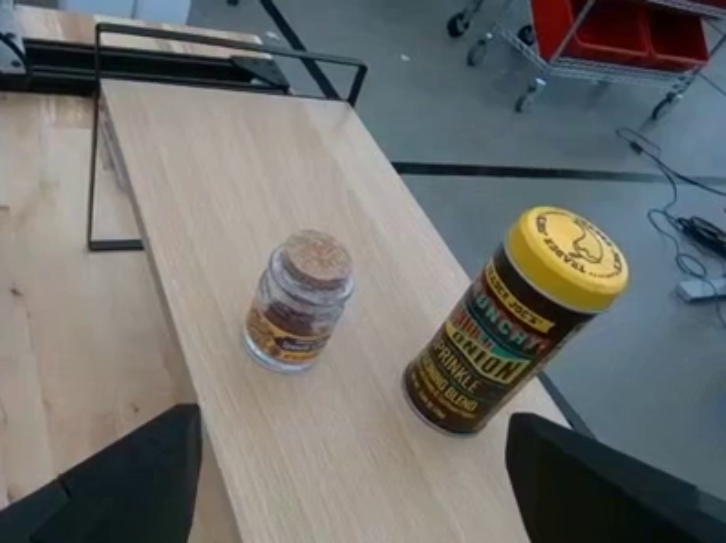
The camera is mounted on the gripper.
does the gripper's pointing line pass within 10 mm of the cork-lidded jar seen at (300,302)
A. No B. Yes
A.

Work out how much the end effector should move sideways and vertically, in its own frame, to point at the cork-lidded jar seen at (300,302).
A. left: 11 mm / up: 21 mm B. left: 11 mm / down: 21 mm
B.

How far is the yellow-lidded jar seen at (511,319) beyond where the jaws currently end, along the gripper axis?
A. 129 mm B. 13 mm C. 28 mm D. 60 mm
A.

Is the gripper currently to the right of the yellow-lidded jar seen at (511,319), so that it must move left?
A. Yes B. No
B.

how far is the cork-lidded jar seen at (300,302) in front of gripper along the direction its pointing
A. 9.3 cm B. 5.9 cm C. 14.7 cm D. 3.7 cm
C.

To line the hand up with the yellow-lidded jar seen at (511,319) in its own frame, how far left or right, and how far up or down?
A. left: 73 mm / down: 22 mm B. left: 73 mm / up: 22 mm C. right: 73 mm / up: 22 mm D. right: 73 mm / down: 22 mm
D.

